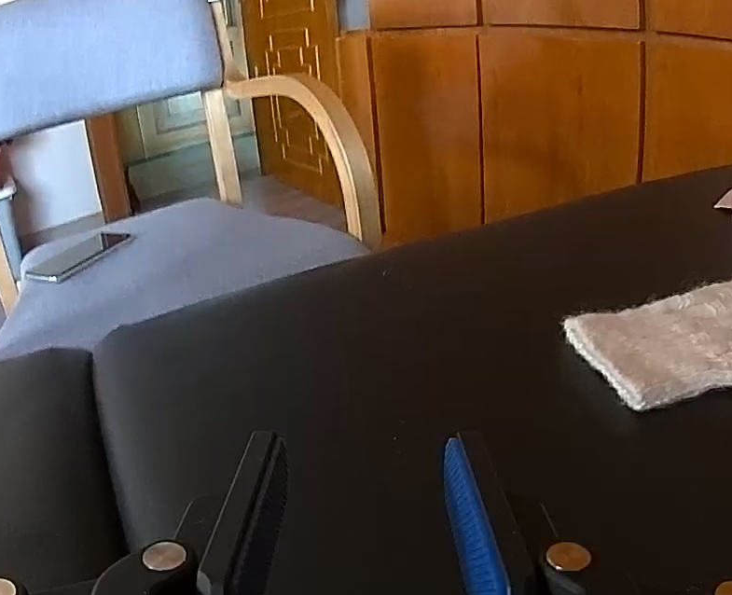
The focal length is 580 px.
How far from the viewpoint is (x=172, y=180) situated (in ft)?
9.27

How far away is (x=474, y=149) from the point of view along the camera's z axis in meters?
1.20

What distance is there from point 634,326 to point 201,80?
780 mm

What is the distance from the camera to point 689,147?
0.80m

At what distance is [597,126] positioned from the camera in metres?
0.93

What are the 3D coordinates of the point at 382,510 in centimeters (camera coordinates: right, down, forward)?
(0.7, 8.9, 22.8)

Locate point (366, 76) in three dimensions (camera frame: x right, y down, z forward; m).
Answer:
(0.000, -0.570, 1.408)

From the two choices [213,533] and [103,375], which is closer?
[213,533]

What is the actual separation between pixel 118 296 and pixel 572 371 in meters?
0.51

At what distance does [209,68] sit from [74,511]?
0.79 meters

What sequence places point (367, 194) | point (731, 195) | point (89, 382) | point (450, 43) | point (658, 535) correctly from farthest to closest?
point (450, 43), point (367, 194), point (731, 195), point (89, 382), point (658, 535)

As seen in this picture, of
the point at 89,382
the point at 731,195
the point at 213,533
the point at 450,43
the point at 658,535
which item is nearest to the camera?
the point at 213,533

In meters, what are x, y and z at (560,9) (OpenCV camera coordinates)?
(0.348, -0.514, 0.895)

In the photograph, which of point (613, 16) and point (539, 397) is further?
point (613, 16)

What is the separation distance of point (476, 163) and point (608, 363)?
978mm

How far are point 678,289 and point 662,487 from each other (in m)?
0.20

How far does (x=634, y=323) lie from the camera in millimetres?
320

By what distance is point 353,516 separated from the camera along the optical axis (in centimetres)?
22.7

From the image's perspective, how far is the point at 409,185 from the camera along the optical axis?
1.42 meters

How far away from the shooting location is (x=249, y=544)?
81mm

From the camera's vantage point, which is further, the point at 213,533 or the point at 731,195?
the point at 731,195

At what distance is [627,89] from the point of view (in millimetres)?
853

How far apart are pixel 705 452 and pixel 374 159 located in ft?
4.43
